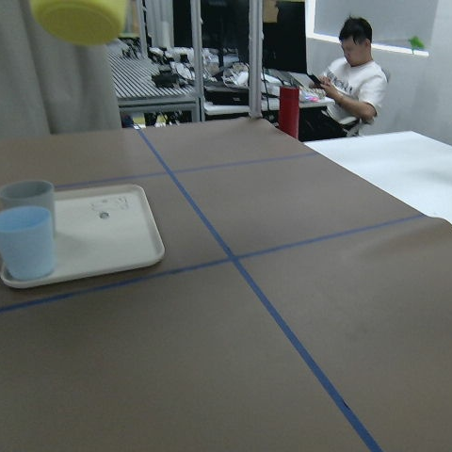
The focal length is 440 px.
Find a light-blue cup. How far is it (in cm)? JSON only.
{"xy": [21, 230], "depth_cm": 56.5}
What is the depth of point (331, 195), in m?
0.916
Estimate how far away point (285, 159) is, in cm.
111.5
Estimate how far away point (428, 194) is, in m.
1.213
